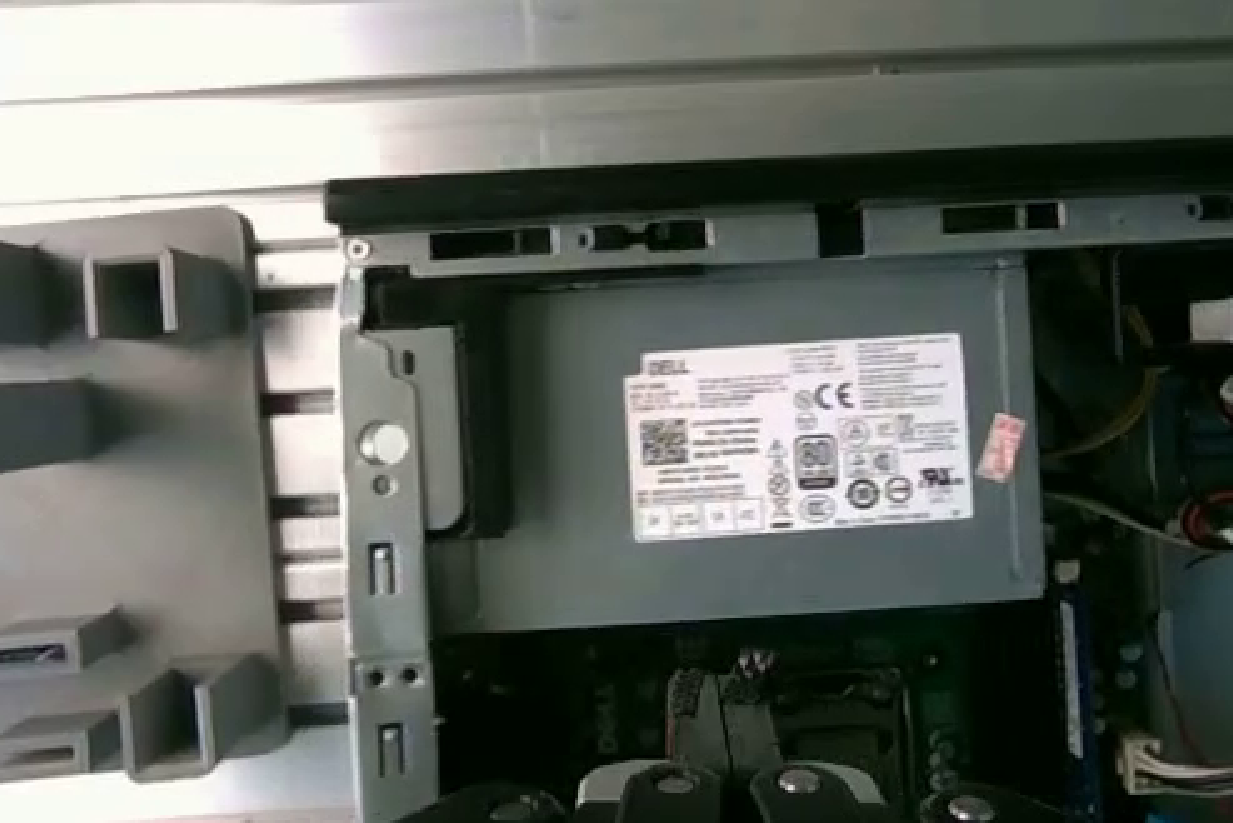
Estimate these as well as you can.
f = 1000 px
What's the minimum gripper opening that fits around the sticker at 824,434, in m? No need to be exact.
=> 0.04 metres
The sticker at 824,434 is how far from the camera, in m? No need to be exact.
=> 0.23 metres
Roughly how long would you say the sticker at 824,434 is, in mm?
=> 78 millimetres
